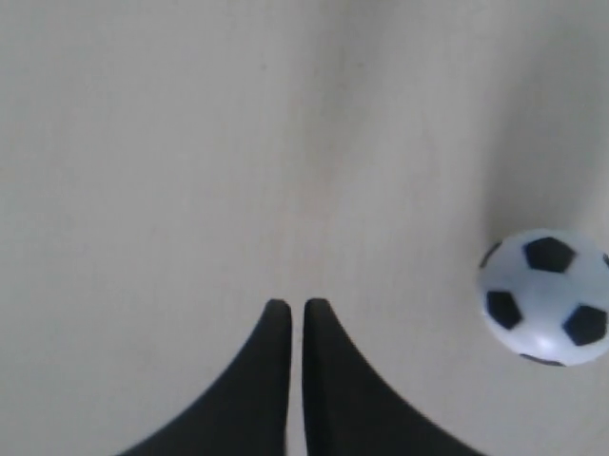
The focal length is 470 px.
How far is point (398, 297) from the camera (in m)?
0.144
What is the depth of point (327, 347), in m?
0.091
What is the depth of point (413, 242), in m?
0.142
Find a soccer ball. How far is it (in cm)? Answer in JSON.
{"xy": [545, 296], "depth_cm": 11.2}
